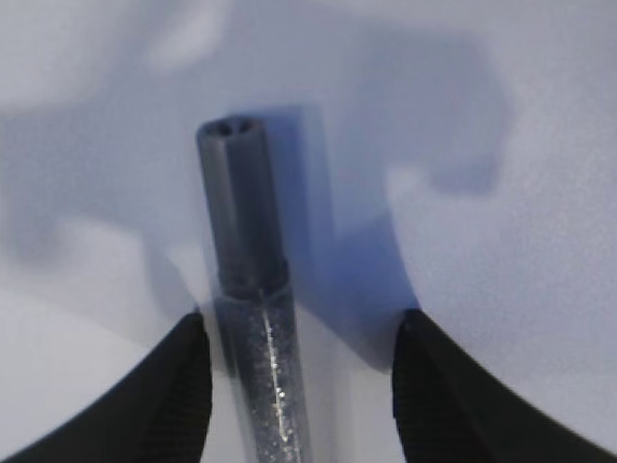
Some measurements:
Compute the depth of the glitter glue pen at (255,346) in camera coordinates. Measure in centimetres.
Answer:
about 10.8 cm
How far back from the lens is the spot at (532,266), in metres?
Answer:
about 0.110 m
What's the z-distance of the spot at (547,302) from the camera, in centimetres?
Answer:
about 11.5 cm
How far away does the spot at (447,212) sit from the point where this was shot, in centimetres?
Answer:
about 10.4 cm
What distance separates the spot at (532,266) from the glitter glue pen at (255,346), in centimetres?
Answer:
about 5.9 cm
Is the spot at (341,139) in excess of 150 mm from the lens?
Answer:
no
